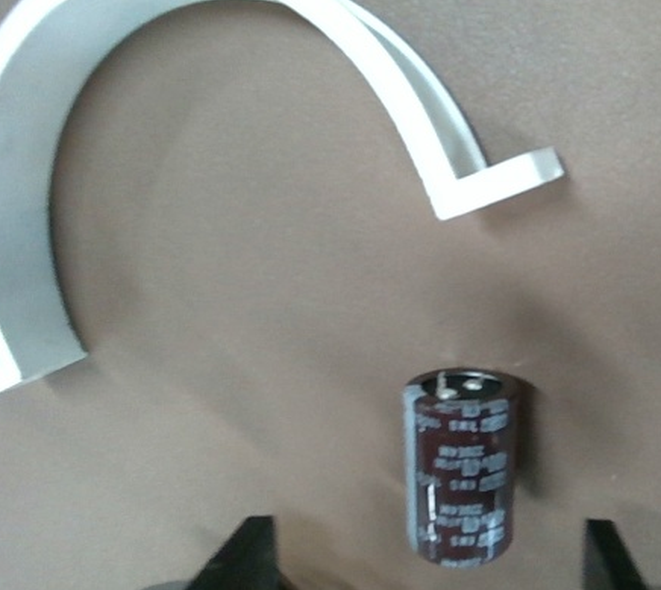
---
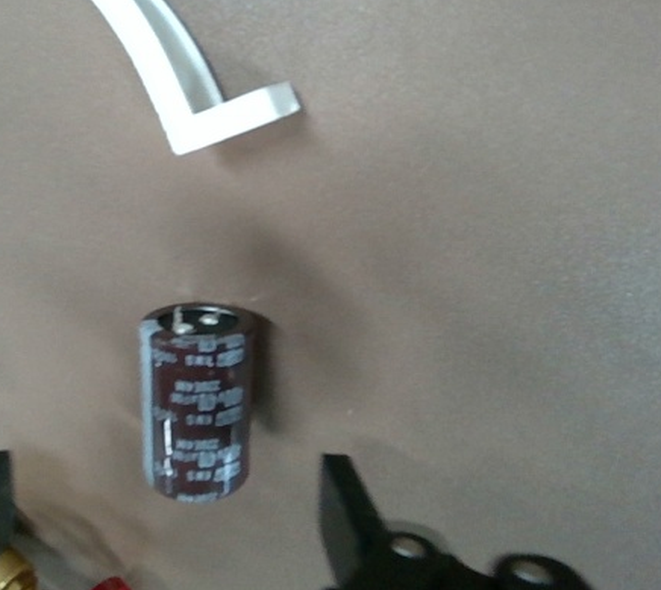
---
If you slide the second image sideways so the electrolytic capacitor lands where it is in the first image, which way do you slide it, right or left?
right
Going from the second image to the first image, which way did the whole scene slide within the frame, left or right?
right
